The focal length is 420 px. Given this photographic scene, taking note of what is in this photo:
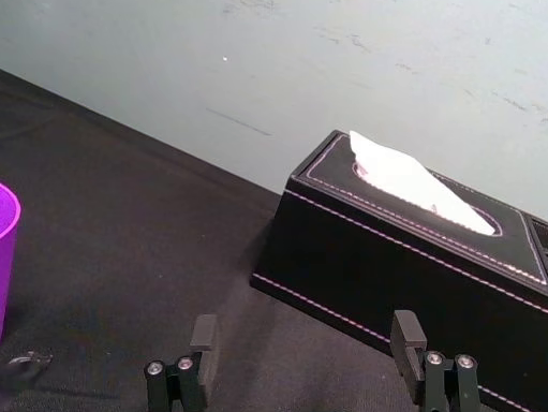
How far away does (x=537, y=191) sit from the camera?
59.4 cm

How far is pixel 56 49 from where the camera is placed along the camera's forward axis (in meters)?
0.78

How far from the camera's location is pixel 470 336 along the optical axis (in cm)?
26.4

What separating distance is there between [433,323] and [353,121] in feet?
1.39

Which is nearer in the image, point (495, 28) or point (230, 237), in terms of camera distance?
point (230, 237)

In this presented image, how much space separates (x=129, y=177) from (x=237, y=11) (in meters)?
0.38

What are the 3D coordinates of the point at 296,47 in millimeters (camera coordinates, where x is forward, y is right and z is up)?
(628, 33, 234)

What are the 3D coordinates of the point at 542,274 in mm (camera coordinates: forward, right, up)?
(259, 167, -43)

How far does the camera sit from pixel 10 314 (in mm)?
233

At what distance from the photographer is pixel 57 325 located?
0.24 m

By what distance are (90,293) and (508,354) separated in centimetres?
26.4

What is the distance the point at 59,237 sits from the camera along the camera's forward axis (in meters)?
0.29

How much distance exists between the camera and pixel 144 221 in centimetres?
33.8

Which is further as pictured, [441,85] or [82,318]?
[441,85]

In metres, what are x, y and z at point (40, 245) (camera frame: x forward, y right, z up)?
(0.283, -0.157, -0.026)

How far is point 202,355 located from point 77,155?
29.8cm

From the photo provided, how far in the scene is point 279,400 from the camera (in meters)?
0.24

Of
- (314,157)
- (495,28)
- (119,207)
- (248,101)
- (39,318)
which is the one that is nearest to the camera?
(39,318)

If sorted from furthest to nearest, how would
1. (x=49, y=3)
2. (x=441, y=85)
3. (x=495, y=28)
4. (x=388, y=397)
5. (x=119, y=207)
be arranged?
1. (x=49, y=3)
2. (x=441, y=85)
3. (x=495, y=28)
4. (x=119, y=207)
5. (x=388, y=397)

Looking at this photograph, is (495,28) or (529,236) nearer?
(529,236)

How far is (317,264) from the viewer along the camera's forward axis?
28.5 centimetres

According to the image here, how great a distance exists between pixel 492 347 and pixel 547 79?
42.8 centimetres

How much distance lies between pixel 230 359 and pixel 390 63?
485 millimetres
